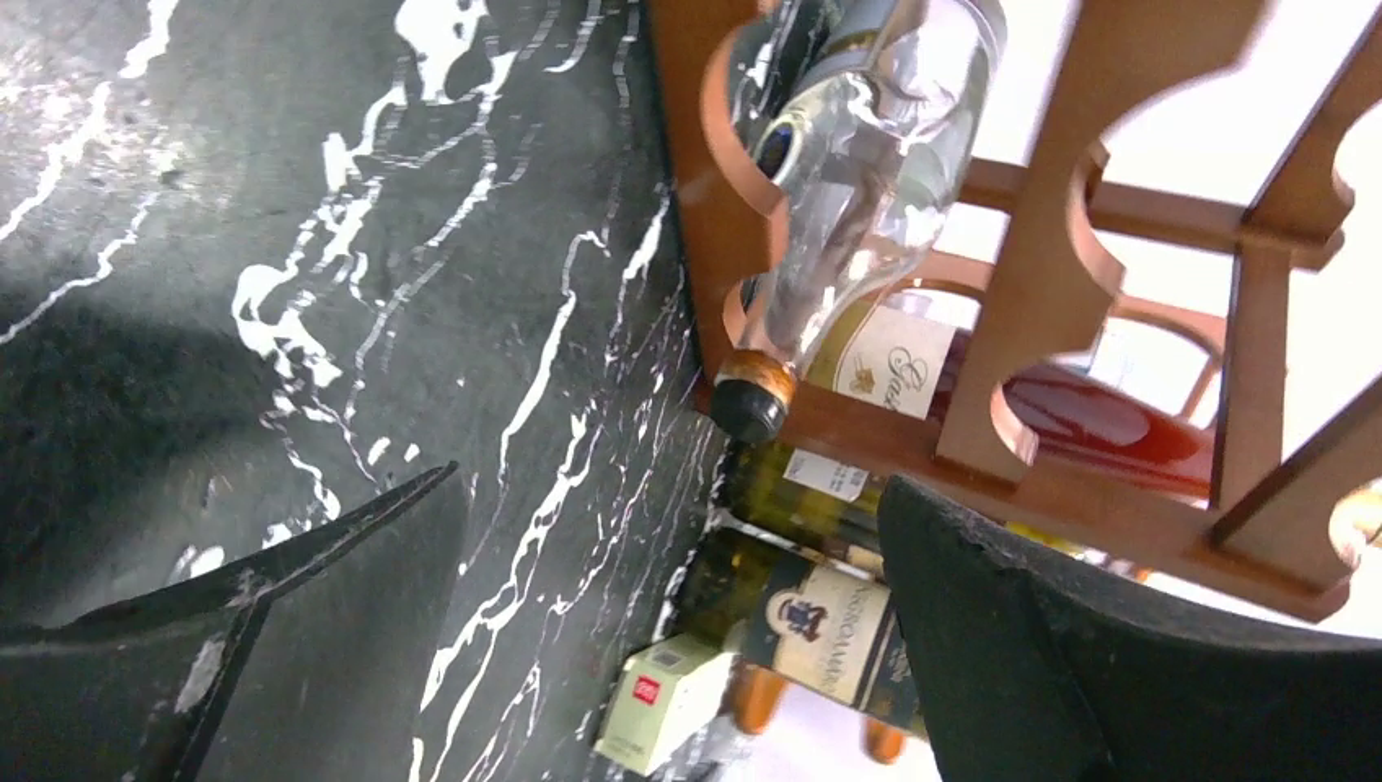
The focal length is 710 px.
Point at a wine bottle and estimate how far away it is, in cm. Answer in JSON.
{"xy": [818, 618], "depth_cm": 40.7}
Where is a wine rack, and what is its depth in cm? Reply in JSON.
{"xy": [1250, 546], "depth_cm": 26.9}
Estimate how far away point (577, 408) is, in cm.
25.1
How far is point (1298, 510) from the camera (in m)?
0.250
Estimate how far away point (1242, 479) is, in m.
0.290
